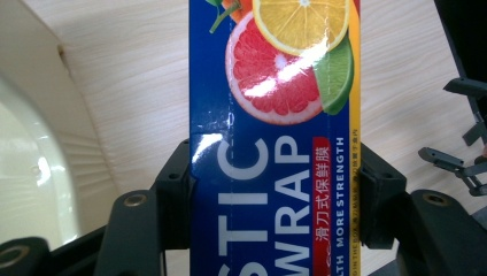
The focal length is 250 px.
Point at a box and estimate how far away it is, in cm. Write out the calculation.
Location: (275, 48)
Endpoints: (191, 137), (358, 137)
Apparent size = 358 - 191 = 167 px
Physical size: about 5.3 cm
Distance from the camera = focal length * physical size / apparent size = 250 * 5.3 / 167 = 7.9 cm
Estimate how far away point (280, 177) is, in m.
0.078
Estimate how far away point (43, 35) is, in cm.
24.5
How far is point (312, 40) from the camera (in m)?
0.079
